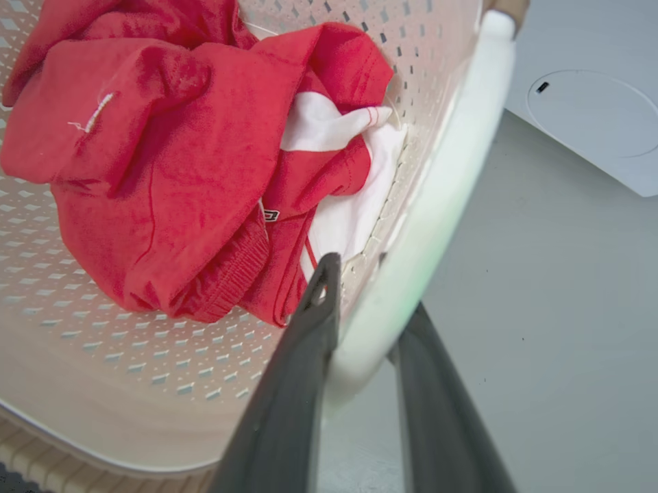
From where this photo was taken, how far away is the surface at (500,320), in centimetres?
37.5 cm

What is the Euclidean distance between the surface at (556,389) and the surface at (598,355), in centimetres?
6.1 cm

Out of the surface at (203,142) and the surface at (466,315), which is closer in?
the surface at (203,142)

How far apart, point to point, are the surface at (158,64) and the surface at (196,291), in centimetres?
13.7 cm

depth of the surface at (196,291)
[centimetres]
21.5 cm

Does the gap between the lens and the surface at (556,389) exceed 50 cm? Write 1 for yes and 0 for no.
0

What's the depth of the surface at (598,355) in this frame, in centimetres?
35.0 cm

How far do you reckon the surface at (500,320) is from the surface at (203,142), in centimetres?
35.2 cm

